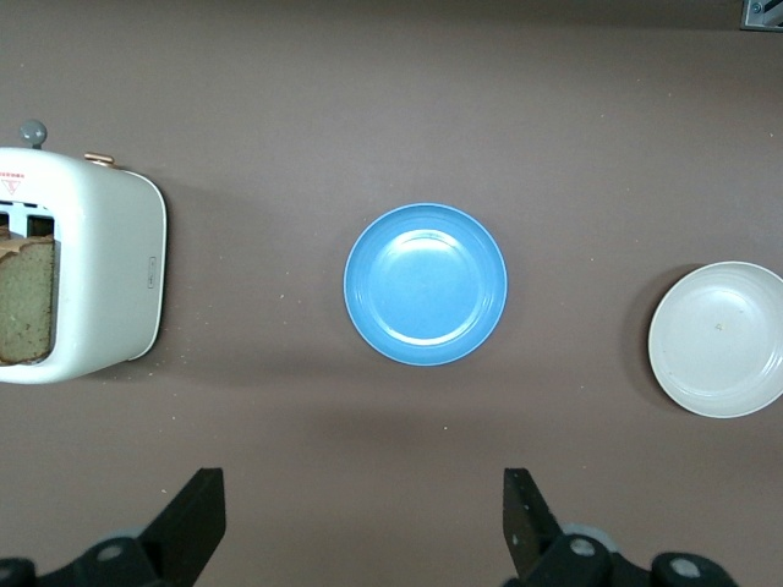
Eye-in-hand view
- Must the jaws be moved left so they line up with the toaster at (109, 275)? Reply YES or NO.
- YES
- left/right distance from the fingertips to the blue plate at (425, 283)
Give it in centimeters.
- 4.7 cm right
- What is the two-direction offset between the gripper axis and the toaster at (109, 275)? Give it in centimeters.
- 27.8 cm left, then 5.8 cm up
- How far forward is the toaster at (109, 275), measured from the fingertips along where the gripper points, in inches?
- roughly 12.4 in
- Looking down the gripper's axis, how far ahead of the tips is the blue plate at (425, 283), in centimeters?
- roughly 43.5 cm
